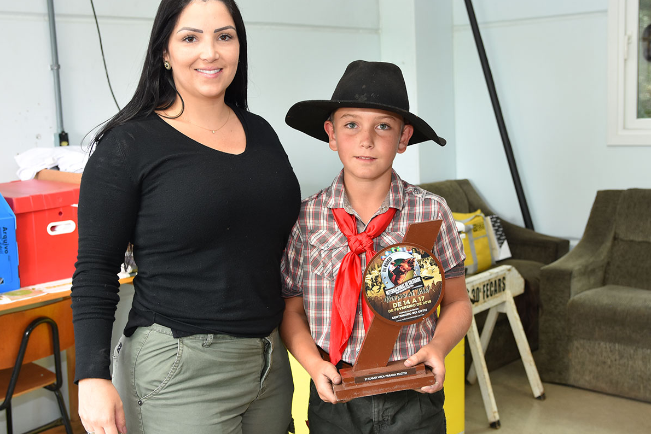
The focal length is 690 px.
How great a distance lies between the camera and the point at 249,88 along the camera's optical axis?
370cm

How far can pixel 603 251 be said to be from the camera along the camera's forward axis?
354 cm

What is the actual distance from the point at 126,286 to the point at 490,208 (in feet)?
8.10

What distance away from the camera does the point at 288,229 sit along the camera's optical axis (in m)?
1.33

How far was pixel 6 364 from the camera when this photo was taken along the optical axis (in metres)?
2.34

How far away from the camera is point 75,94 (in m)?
2.98

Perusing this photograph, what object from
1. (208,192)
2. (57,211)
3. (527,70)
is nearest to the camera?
(208,192)

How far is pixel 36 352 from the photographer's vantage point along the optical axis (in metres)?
2.43

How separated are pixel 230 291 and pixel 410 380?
1.18 feet

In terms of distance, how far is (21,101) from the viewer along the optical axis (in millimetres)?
2809

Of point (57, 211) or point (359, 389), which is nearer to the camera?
point (359, 389)

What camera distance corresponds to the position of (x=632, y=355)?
3101 mm

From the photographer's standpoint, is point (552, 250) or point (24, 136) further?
point (552, 250)

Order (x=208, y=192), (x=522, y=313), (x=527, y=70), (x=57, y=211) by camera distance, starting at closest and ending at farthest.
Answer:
(x=208, y=192) < (x=57, y=211) < (x=522, y=313) < (x=527, y=70)

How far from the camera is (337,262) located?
4.45 feet

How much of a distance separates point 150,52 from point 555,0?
136 inches

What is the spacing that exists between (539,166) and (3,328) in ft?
10.5

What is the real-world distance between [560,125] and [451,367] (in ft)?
7.22

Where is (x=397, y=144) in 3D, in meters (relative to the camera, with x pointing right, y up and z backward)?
(0.15, 0.15, -1.41)

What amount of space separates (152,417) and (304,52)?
3.08 m

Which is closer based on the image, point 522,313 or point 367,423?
point 367,423

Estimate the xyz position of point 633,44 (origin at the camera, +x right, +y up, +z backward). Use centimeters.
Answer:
(171, 96, -391)

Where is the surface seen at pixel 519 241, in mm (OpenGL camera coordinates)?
(1137, -147, -4082)
